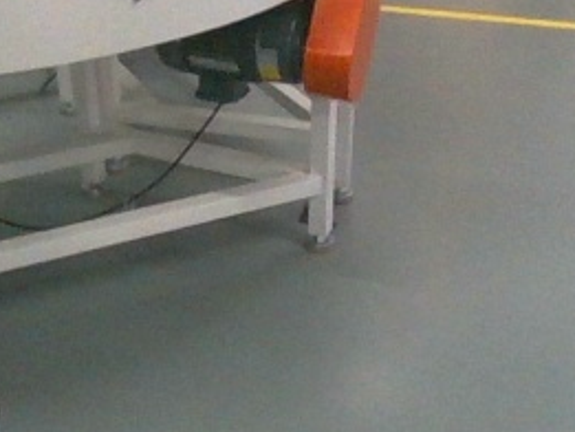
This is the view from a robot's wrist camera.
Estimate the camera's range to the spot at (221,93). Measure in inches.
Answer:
62.6 in
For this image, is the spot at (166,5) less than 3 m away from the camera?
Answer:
yep
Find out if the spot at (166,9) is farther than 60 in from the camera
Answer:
nope
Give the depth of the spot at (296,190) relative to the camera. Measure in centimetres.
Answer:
175.5 cm
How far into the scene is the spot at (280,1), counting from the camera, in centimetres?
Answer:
138.7 cm
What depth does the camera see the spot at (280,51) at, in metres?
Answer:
1.474 m
